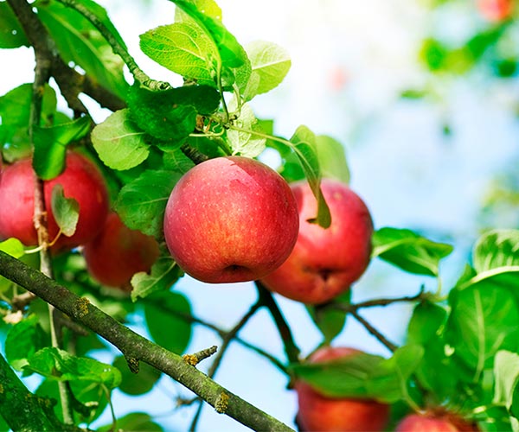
By my estimate, the sunlit leaf at 72,367 is 667 millimeters from the camera.
By my estimate, the apple at 231,220 is 645 millimeters from the camera.
By my estimate, the small branch node at 199,356 is 599 millimeters from the camera.
By my estimate, the green leaf at 311,170 is 677 millimeters from the camera.
